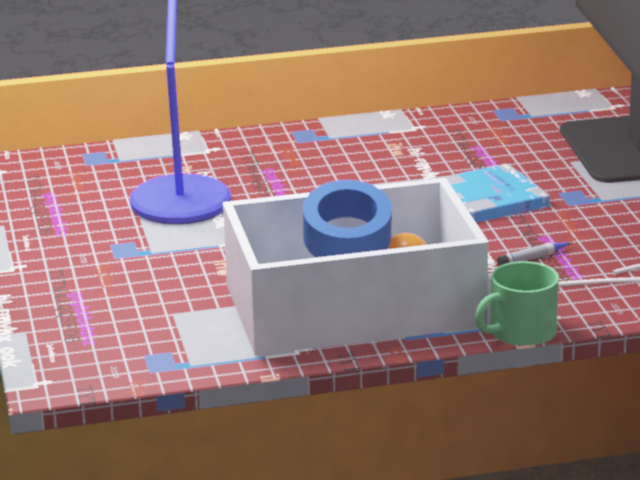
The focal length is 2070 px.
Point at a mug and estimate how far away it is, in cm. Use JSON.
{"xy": [521, 304], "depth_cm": 255.3}
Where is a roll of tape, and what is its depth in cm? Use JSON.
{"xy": [344, 206], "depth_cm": 266.8}
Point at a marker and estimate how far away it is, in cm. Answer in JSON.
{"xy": [531, 253], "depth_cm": 278.2}
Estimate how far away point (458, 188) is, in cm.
296.1
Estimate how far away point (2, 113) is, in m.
3.13
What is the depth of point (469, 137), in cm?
317.3
